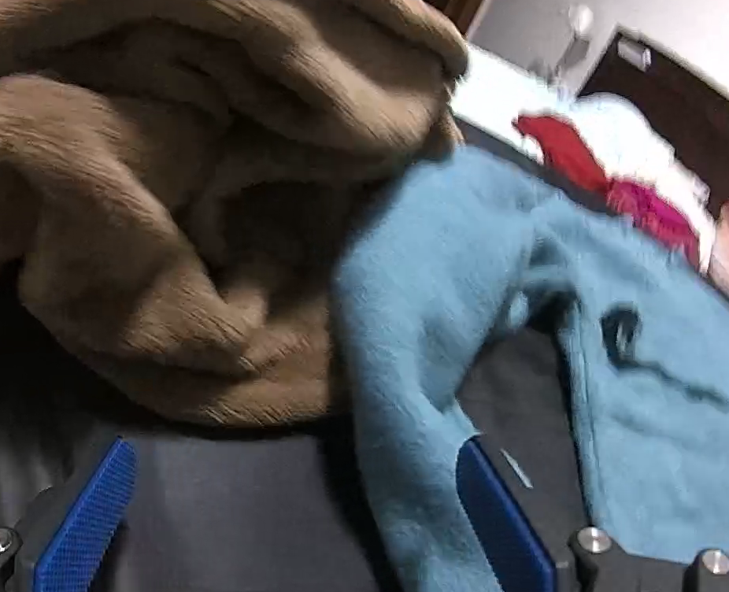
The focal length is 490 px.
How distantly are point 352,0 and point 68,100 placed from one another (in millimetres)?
102

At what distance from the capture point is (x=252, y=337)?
0.155 meters

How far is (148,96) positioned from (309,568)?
153mm

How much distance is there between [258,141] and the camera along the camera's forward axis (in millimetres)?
157

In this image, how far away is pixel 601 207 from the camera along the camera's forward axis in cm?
54.3

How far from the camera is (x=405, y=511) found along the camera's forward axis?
139mm

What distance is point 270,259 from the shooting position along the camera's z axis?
176 mm

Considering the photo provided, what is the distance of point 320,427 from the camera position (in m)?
0.171

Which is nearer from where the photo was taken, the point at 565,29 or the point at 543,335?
the point at 543,335

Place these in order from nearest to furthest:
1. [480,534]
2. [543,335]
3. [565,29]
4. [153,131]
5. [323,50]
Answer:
1. [480,534]
2. [153,131]
3. [323,50]
4. [543,335]
5. [565,29]

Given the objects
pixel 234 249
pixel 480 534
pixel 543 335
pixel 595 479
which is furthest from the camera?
pixel 543 335

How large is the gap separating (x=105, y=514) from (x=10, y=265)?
11.4 centimetres

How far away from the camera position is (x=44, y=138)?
0.093m

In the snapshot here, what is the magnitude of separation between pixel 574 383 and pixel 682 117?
2.150m

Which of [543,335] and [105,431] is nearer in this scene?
[105,431]

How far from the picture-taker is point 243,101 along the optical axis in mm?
142

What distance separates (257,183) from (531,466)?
6.66 inches

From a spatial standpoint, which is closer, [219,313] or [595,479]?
[219,313]

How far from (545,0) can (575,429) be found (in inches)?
135.61

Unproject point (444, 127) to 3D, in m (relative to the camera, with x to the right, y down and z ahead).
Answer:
(0.040, -0.080, 0.221)

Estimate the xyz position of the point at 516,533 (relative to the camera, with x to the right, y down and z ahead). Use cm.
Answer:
(3.0, 4.4, 8.0)

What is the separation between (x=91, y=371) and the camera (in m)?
0.144

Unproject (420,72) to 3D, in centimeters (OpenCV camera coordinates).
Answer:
(2.6, -9.4, 18.8)
